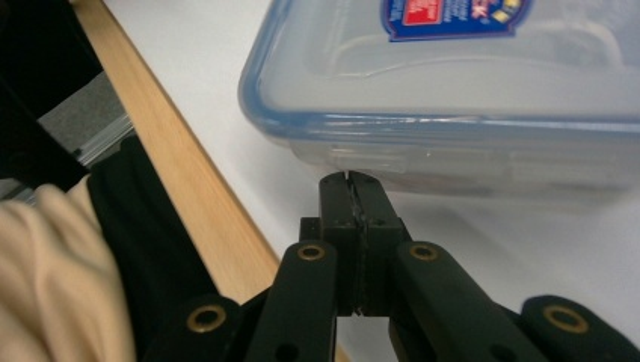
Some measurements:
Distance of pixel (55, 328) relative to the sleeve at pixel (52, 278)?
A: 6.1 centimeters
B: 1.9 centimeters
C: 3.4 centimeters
C
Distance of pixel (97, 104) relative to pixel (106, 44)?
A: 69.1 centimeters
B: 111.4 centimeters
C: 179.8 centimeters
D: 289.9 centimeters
B
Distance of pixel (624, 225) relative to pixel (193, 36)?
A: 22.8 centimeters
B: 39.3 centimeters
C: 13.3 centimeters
A
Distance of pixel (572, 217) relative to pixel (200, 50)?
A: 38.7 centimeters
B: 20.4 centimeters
B
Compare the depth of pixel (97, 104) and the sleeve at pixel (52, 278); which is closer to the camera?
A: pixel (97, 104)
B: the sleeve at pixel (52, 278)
B
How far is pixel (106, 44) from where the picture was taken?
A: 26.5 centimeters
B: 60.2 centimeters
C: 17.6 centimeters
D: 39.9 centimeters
A
